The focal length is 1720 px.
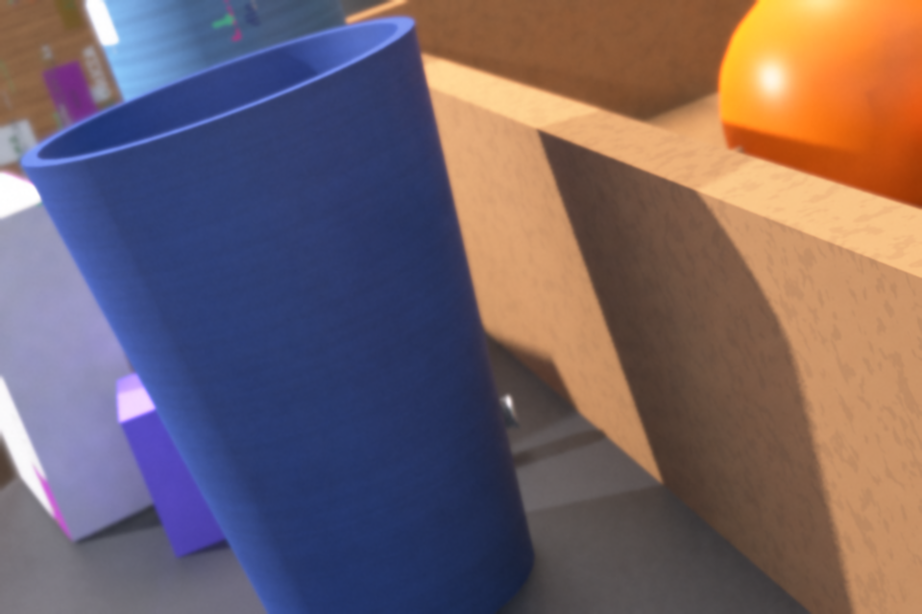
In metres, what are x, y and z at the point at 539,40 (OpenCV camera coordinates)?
(0.028, -0.097, 0.622)

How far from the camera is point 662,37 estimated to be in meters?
0.633

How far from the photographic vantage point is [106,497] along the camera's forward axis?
42.2cm

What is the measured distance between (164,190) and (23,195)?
0.516 feet

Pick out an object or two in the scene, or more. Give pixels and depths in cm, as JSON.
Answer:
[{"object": "cup", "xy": [305, 319], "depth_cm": 28.4}]

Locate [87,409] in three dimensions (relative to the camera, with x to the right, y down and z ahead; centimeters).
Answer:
(-9.1, 2.5, 41.8)

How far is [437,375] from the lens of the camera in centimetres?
29.8

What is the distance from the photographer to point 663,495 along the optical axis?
338 mm

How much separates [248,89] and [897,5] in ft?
0.496

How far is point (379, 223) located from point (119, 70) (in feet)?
0.679

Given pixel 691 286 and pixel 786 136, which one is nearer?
pixel 691 286

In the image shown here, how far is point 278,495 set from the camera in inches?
11.73

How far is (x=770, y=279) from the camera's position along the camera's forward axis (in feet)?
0.772

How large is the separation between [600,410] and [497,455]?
0.062 meters

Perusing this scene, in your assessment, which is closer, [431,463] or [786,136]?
[431,463]

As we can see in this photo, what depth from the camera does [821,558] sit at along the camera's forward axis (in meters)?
0.262

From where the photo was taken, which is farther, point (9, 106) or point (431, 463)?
point (9, 106)

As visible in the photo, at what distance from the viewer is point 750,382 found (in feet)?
0.859
